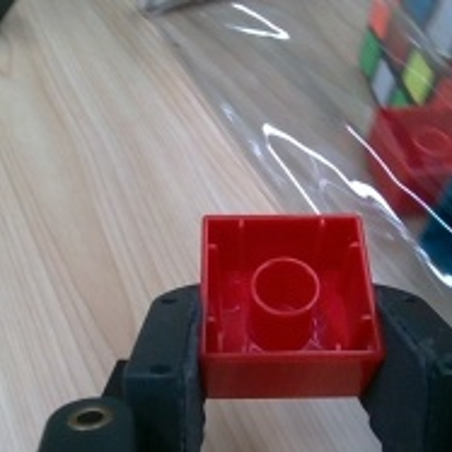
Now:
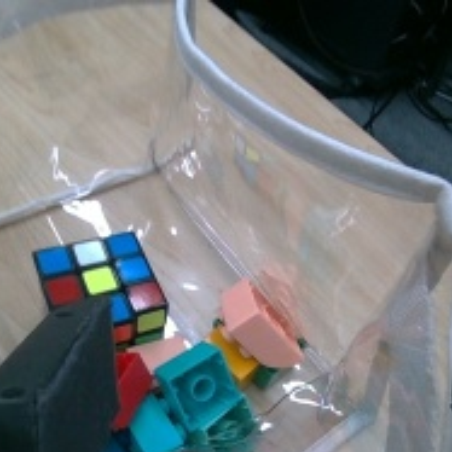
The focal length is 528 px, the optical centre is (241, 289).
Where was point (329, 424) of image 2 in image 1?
out of view
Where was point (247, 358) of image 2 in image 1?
out of view
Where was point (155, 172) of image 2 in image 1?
out of view
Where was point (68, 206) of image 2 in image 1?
out of view
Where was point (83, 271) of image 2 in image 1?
out of view
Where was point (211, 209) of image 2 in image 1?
out of view
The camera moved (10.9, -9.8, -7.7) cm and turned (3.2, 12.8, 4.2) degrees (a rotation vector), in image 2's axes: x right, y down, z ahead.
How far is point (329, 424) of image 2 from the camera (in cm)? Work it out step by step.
In image 1: out of view, so can't triangulate
Depth by eye: about 31.1 cm
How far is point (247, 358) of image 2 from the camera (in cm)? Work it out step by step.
In image 1: out of view, so can't triangulate
Depth by eye: about 28.7 cm
